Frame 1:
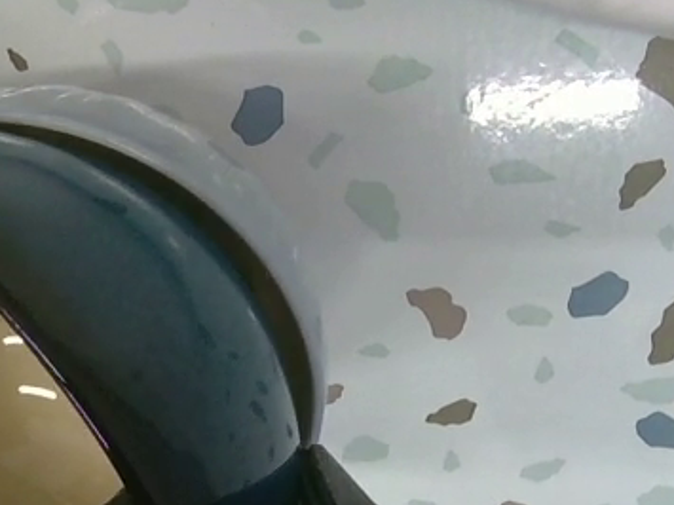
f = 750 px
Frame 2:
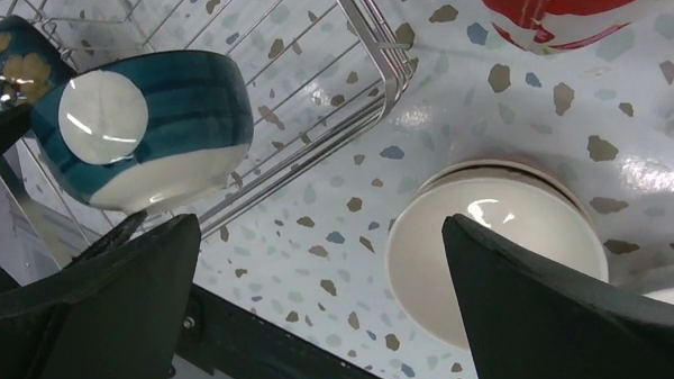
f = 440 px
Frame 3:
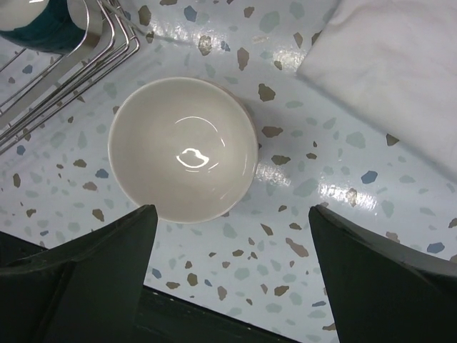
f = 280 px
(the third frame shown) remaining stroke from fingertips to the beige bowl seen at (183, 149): 11.6 cm.
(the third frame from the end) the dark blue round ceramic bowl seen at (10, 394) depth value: 18.6 cm.
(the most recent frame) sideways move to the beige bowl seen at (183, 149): Left: 4.9 cm.
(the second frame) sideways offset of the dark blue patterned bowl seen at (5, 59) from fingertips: Left: 26.5 cm.
